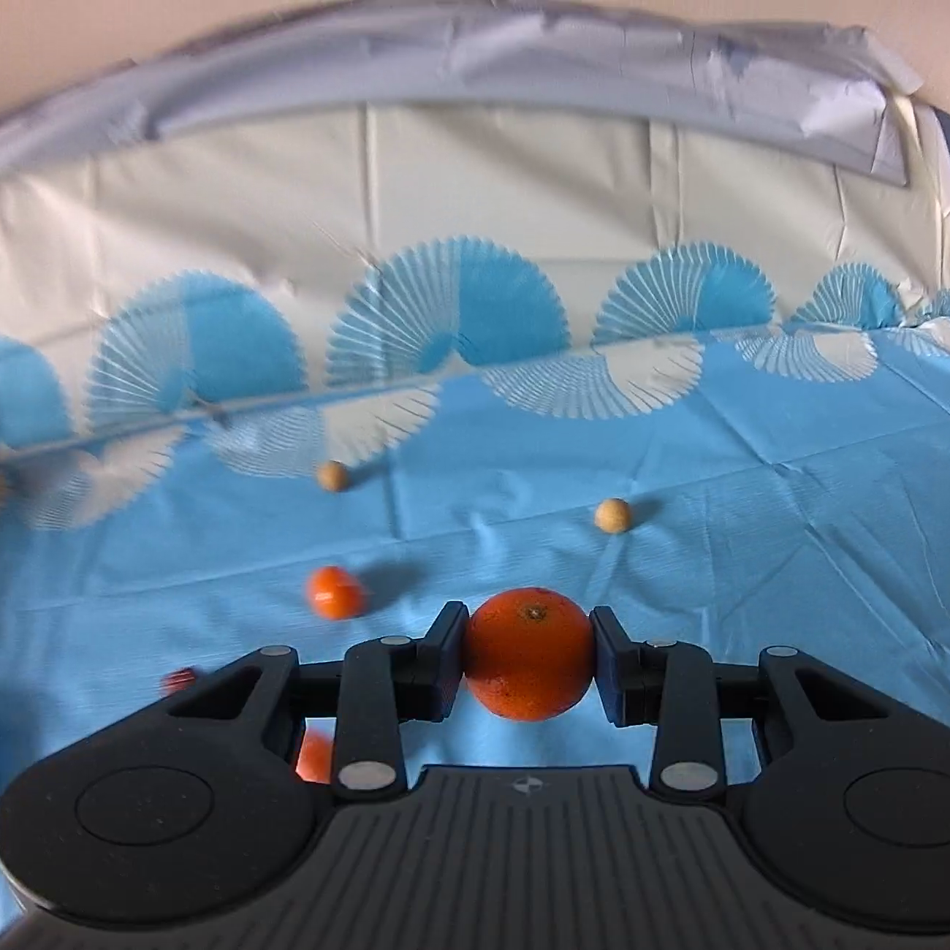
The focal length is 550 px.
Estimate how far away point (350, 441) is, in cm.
50.5
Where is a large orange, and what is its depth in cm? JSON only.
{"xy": [528, 651], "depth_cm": 12.1}
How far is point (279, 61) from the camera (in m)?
0.383
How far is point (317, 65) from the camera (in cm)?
39.8
